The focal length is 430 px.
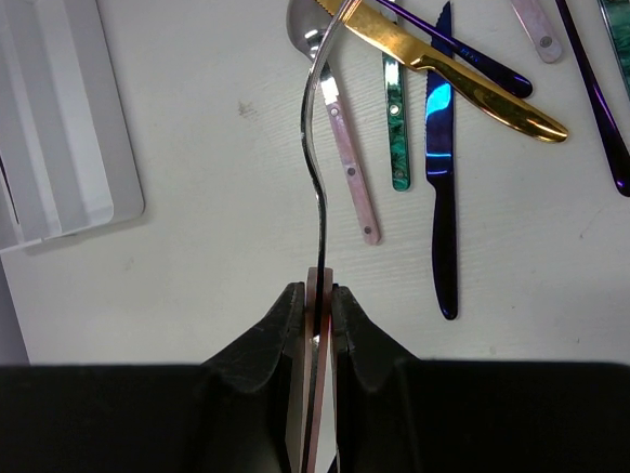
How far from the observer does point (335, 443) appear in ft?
1.234

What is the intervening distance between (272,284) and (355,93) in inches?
6.95

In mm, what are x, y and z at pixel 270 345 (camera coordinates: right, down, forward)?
(-9, 23, 90)

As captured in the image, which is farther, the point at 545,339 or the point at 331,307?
the point at 545,339

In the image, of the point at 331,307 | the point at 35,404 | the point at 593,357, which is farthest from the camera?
the point at 593,357

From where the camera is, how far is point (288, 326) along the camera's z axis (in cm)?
10.3

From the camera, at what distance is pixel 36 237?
52.4 centimetres

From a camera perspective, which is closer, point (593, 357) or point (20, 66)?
point (593, 357)

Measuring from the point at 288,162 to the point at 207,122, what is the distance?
0.093 m

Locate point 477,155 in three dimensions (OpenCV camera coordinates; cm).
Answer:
(10.9, -5.4, 28.3)

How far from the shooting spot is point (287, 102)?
0.345 meters

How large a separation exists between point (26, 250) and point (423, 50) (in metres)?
0.565

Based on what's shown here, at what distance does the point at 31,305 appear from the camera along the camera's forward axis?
1.931 ft

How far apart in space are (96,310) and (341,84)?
401 mm

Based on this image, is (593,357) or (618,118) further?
(593,357)

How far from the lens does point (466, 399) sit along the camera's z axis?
0.031 metres

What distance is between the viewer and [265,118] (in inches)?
14.07

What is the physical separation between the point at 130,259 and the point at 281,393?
0.440 m

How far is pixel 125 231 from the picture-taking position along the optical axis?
1.535 feet

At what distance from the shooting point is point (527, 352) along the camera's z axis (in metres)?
0.288

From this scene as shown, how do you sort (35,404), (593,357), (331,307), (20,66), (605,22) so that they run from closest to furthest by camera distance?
(35,404), (331,307), (605,22), (593,357), (20,66)

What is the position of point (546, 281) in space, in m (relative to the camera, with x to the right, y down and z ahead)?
(0.151, 0.030, 0.276)

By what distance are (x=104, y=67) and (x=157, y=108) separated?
2.84 inches
